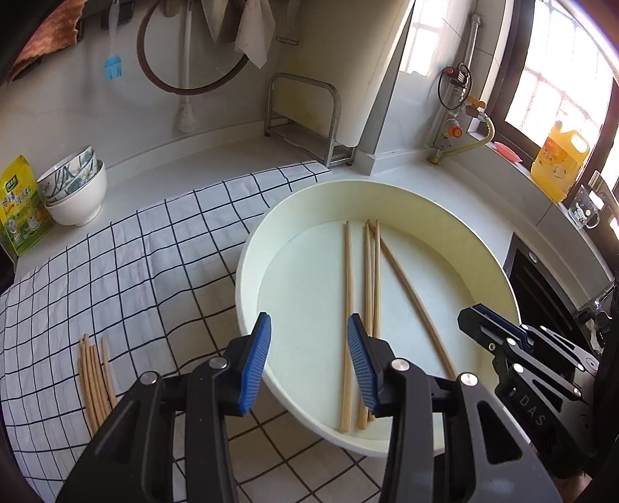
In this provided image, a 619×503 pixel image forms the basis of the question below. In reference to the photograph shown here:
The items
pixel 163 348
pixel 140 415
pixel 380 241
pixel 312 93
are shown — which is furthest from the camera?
pixel 312 93

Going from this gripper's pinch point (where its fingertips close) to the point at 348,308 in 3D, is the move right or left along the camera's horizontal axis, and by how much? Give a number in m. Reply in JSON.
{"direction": "right", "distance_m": 0.038}

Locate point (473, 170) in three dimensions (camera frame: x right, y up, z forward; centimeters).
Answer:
(46.9, 25.4, 51.9)

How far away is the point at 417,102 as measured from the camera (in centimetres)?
39.9

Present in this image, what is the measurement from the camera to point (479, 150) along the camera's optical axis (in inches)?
18.91

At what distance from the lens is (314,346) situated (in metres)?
0.198

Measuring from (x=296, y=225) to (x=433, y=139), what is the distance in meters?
0.580

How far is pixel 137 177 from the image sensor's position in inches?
14.43

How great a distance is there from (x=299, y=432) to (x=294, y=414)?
0.266ft

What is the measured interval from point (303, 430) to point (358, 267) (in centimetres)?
17.8

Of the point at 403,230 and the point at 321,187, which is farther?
the point at 403,230

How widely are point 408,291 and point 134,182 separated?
504 millimetres

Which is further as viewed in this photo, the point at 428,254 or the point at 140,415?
the point at 428,254

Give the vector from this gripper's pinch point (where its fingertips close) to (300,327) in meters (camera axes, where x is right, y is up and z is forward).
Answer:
(-0.007, -0.026, 0.077)

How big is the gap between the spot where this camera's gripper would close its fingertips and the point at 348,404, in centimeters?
9.6

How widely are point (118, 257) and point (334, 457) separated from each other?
13.46 inches

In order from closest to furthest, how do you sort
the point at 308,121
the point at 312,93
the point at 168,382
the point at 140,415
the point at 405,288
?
the point at 140,415
the point at 168,382
the point at 405,288
the point at 312,93
the point at 308,121

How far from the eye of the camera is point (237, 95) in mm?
411

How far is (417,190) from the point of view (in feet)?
1.497

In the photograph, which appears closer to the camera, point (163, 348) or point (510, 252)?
point (163, 348)

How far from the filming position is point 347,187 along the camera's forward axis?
276 mm

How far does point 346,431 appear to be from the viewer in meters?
0.150

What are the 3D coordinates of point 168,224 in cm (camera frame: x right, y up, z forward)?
(-19.9, 4.9, 29.1)

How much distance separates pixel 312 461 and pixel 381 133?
1.669 feet

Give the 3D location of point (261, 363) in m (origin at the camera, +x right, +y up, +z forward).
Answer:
(-0.020, -0.044, 0.092)

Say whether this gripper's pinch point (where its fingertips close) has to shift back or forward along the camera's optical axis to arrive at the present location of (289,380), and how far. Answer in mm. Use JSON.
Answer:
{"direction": "forward", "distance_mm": 45}

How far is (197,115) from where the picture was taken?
388 millimetres
